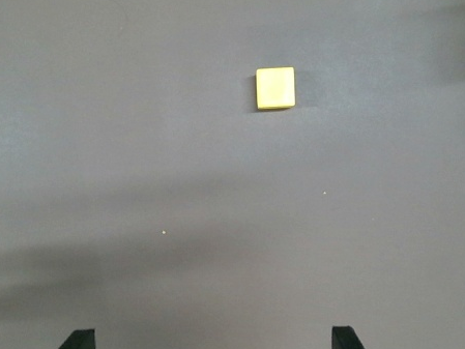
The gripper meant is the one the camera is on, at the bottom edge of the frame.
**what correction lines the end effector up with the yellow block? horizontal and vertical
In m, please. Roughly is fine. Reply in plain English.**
0.06 metres right and 0.15 metres up in the end effector's frame.

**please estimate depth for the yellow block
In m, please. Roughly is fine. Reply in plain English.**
About 0.51 metres.

